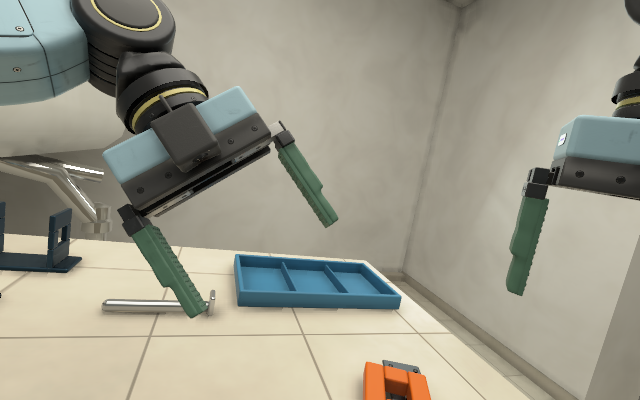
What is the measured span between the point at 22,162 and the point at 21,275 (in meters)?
1.061

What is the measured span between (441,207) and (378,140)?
0.814 m

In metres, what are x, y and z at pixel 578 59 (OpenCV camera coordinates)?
(1.509, -0.820, 1.824)

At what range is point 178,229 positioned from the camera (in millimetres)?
2463

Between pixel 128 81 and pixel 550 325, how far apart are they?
2.272 m

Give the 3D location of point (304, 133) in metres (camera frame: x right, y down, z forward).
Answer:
(-0.130, -0.557, 2.619)

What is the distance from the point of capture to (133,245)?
26.12 inches

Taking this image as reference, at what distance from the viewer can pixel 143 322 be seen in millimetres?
413

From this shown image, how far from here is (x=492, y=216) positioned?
2240 mm

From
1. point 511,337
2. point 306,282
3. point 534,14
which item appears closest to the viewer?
point 306,282

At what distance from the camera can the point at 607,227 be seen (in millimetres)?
1586

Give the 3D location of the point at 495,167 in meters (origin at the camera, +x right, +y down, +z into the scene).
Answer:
(1.275, -0.236, 2.270)

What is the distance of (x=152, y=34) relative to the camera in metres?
0.236

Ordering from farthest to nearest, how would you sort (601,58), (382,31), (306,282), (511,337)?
1. (382,31)
2. (511,337)
3. (601,58)
4. (306,282)

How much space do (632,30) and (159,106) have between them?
2.332 m

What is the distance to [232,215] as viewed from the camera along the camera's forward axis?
2568 millimetres

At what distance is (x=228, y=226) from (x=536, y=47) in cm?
257.0

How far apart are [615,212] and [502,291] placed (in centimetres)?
80.3

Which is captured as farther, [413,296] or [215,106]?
[413,296]

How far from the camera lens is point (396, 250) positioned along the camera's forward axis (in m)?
3.114

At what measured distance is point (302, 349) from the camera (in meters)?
0.418

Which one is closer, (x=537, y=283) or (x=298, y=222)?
(x=537, y=283)

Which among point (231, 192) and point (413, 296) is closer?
point (231, 192)
